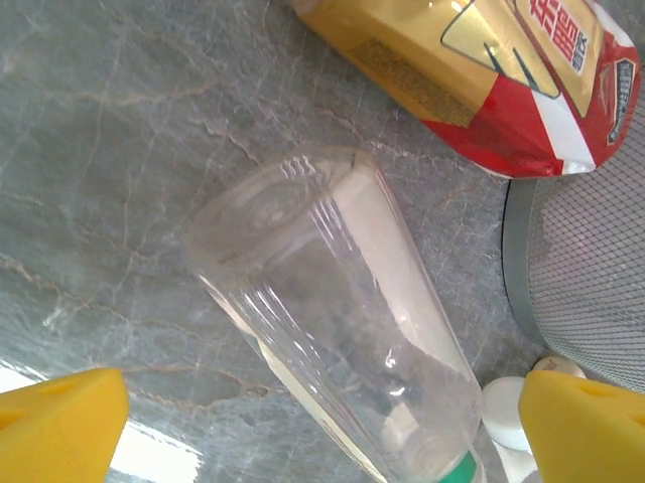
[INFO] depth to the point at x=195, y=123: 143 millimetres
[INFO] the point at x=86, y=349 depth: 140 millimetres
[INFO] more distant of the point at x=239, y=269 / the point at x=209, y=202: the point at x=209, y=202
[INFO] the point at x=50, y=178 depth from viewpoint: 126 millimetres
[INFO] the point at x=196, y=160 observed depth: 146 millimetres
[INFO] the point at x=574, y=351 depth (from camera): 243 millimetres
